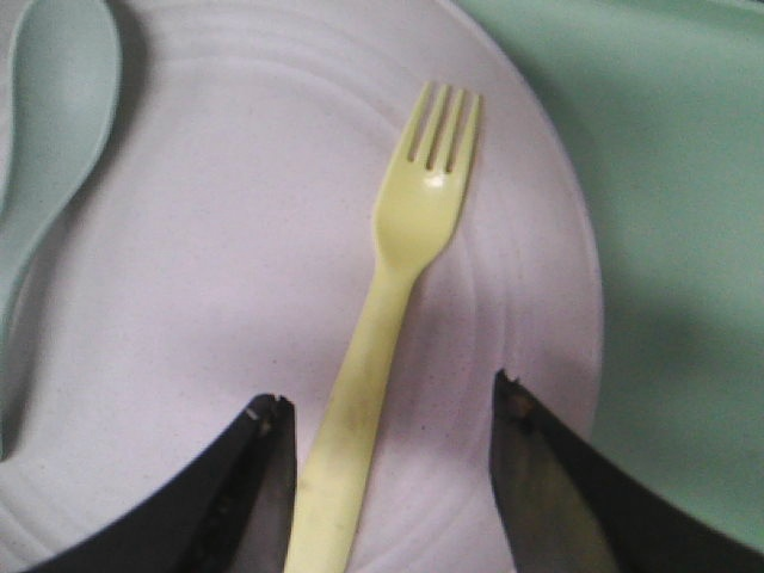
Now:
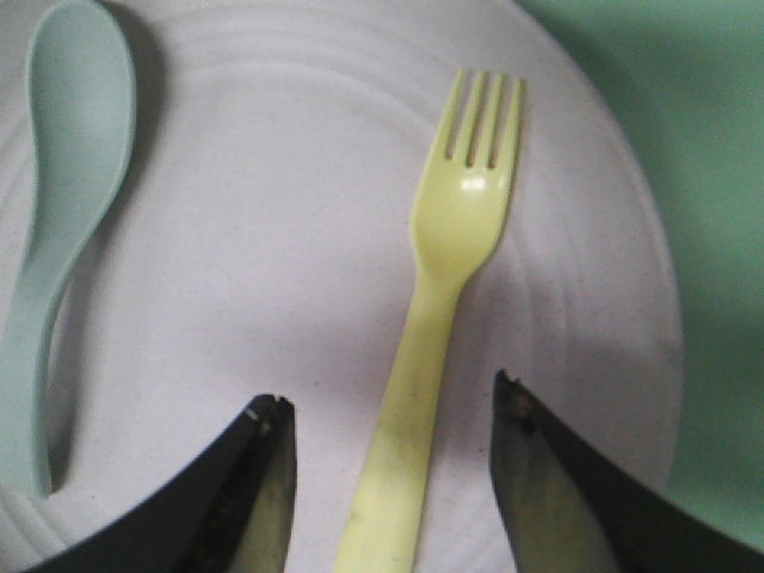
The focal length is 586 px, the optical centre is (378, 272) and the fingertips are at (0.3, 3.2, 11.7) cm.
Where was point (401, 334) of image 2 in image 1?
[357, 318]
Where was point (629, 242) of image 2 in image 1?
[564, 245]
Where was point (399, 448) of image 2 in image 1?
[348, 424]
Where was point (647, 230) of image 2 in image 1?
[579, 235]
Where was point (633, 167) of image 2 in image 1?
[570, 177]
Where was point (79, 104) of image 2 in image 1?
[61, 82]
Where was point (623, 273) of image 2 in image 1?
[557, 271]
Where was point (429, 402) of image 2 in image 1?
[379, 383]
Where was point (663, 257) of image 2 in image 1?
[591, 258]
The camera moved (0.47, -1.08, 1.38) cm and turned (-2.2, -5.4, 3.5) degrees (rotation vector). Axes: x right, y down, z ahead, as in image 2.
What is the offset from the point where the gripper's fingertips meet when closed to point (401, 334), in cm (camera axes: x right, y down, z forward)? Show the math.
Same point in image 1: (357, 318)
Lens distortion: small
With the camera's turn undone = (357, 318) rotated by (2.2, 5.4, -3.5) degrees = (414, 295)
Parallax in y = 295 - 334 = -39 px
Pixels from centre = 295 - 272 = 23 px
Depth = (focal length × move down - pixels from centre × move ahead) / parallax = (586 × (-1.08) - 23 × 1.38) / (-39) = (-632.88 - 31.74) / (-39) = -664.62 / (-39) = 17.0 cm
Right of the camera = (x - centre x) × depth / focal length = (401 - 378) × 17.0 / 586 = 0.7 cm
Down from the camera = (y - centre y) × depth / focal length = (334 - 272) × 17.0 / 586 = 1.8 cm
Offset = (right, down, depth) - fingertips = (0.7, 1.8, 17.0) - (0.3, 3.2, 11.7) = (0.4, -1.4, 5.3) cm
Would closing now pinch that exact spot? no
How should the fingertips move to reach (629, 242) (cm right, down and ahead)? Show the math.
Same point in image 1: (564, 245)
Lens distortion: small
With the camera's turn undone = (564, 245) rotated by (2.2, 5.4, -3.5) degrees = (625, 208)
Parallax in y = 208 - 242 = -34 px
Pixels from centre = 208 - 272 = -64 px
Depth = (focal length × move down - pixels from centre × move ahead) / parallax = (586 × (-1.08) - (-64) × 1.38) / (-34) = (-632.88 - (-88.32)) / (-34) = -544.56 / (-34) = 16.0 cm
Right of the camera = (x - centre x) × depth / focal length = (629 - 378) × 16.0 / 586 = 6.9 cm
Down from the camera = (y - centre y) × depth / focal length = (242 - 272) × 16.0 / 586 = -0.8 cm
Offset = (right, down, depth) - fingertips = (6.9, -0.8, 16.0) - (0.3, 3.2, 11.7) = (6.6, -4.0, 4.3) cm
Would closing now pinch that exact spot? no
